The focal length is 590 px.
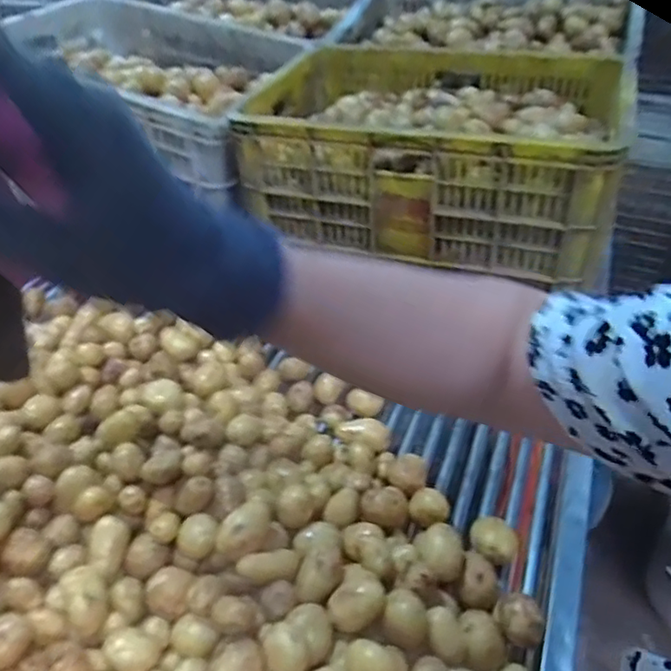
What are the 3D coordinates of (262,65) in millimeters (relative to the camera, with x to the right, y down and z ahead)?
(-143, -529, 1160)

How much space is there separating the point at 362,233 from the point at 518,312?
1.866ft

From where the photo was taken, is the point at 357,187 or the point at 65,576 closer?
the point at 65,576

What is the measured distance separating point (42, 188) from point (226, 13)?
118.8cm

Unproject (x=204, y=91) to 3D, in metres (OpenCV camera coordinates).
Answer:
(-0.216, -0.402, 0.977)

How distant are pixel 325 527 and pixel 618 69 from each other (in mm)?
898

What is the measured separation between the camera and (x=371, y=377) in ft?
1.05

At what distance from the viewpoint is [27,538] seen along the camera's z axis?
0.55 metres

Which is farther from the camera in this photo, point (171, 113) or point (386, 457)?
point (171, 113)

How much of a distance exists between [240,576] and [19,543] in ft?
0.67

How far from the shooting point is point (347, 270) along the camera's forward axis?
296mm

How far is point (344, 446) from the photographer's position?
2.388ft

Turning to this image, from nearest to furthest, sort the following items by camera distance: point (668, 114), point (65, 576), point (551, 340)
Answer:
point (551, 340), point (65, 576), point (668, 114)

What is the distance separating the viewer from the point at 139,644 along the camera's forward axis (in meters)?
0.51

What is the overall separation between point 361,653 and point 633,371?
13.79 inches

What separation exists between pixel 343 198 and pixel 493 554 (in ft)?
1.64

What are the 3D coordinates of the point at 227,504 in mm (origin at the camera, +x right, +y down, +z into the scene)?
(-110, 172, 604)

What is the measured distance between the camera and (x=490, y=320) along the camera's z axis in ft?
1.06

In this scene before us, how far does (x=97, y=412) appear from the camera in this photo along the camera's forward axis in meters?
0.73

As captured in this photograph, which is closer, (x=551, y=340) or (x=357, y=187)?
(x=551, y=340)

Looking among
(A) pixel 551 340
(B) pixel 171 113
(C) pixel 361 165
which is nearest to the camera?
(A) pixel 551 340

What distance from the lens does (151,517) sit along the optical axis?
61.6cm

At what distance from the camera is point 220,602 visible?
527mm
